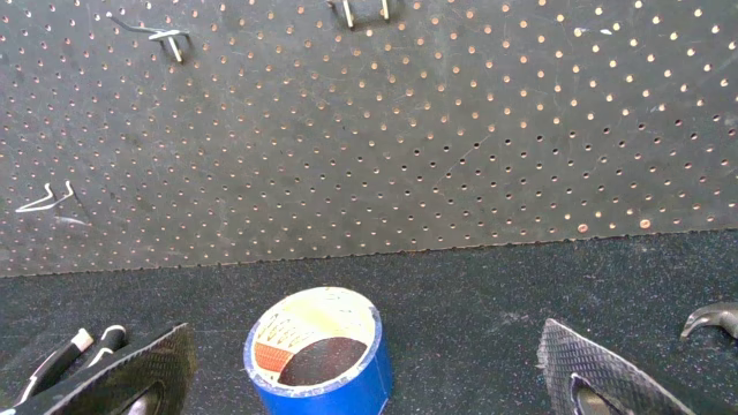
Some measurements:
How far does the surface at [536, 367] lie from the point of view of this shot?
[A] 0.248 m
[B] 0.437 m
A
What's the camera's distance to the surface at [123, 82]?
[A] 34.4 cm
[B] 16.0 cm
A
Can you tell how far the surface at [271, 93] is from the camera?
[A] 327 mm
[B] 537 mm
A
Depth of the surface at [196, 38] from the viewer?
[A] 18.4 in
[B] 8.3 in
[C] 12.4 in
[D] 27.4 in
C
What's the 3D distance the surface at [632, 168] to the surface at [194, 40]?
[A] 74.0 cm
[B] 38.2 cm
B
